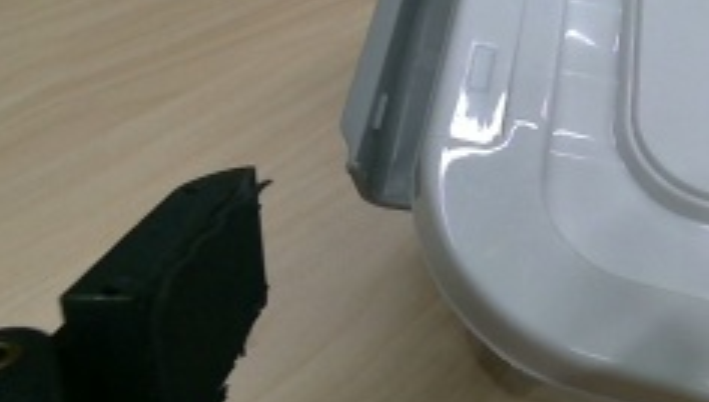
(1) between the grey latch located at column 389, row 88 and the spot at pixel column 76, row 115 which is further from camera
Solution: the spot at pixel column 76, row 115
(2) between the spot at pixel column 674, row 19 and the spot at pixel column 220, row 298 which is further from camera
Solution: the spot at pixel column 674, row 19
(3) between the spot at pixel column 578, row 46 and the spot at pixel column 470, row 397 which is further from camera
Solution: the spot at pixel column 470, row 397
